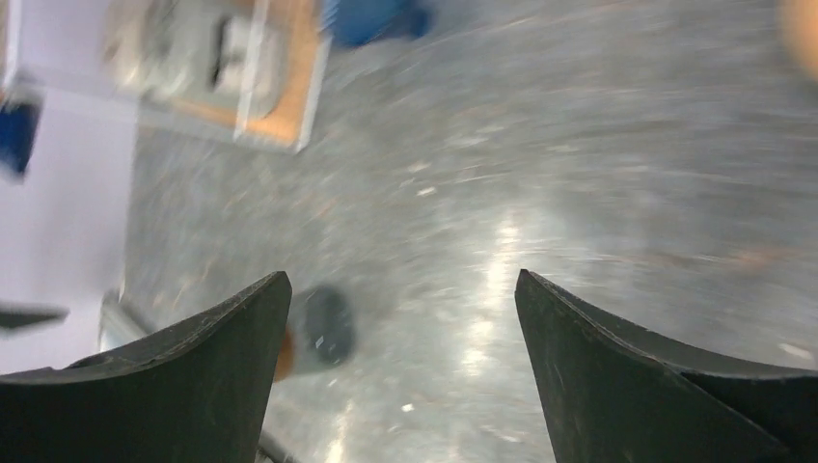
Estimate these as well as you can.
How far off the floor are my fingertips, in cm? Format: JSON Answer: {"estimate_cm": 19.6}
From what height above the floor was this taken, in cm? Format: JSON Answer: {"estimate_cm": 31.6}
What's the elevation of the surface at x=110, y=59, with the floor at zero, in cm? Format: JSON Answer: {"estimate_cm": 12.5}
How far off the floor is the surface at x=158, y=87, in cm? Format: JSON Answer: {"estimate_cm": 12.3}
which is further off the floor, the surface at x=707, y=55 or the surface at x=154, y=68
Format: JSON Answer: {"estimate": "surface at x=154, y=68"}
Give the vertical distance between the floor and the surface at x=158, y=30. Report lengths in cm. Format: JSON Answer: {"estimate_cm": 12.4}
